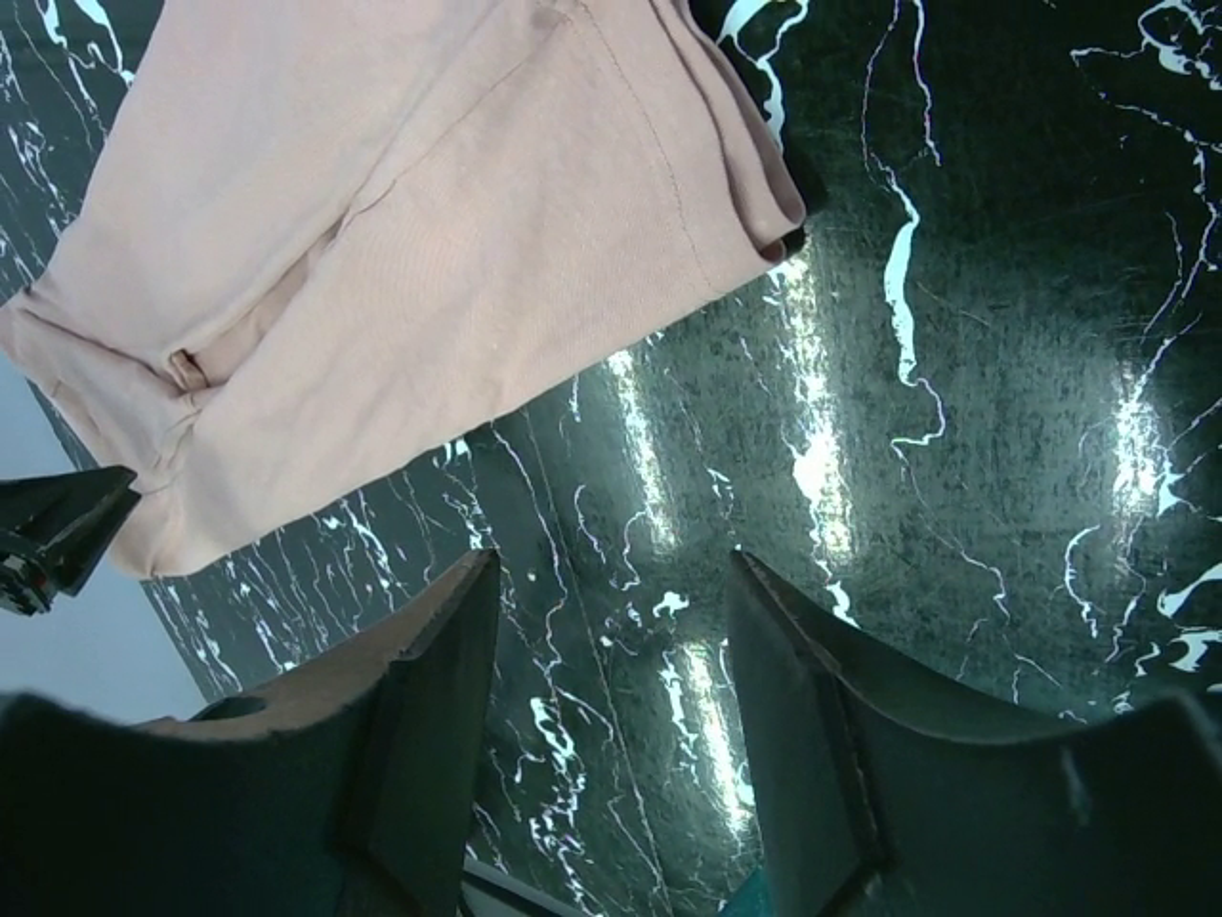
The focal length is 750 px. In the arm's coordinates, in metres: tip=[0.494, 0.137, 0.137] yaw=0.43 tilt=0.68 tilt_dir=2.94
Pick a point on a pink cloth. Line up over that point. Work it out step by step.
Pink cloth: at (375, 218)
Where the gripper would land: (825, 372)
Offset right in the image ≈ -0.184 m
Offset up in the image ≈ 0.035 m
Image right, in the arm's axes = (cos(yaw), sin(yaw)) = (cos(0.43), sin(0.43)) = (0.909, 0.417)
Image up, in the arm's axes = (-sin(yaw), cos(yaw)) = (-0.417, 0.909)
Move = offset right × image right + offset up × image up = -0.184 × (0.909, 0.417) + 0.035 × (-0.417, 0.909) = (-0.182, -0.045) m
New position = tip + move = (0.494, 0.137) + (-0.182, -0.045) = (0.312, 0.092) m
Distance to move = √((-0.182)² + (-0.045)²) = 0.187 m
Lined up before moving (within 0.02 m)? 0.187 ≥ 0.02, so no
